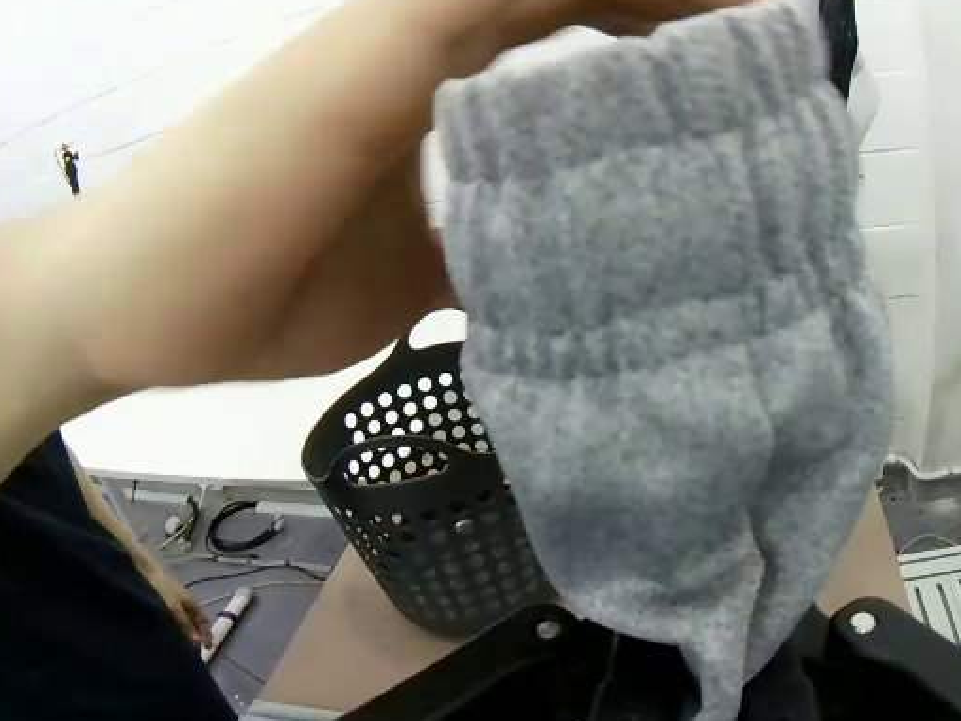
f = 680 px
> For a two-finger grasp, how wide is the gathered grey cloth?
Roughly 0.050 m
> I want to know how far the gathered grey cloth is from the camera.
Roughly 0.075 m
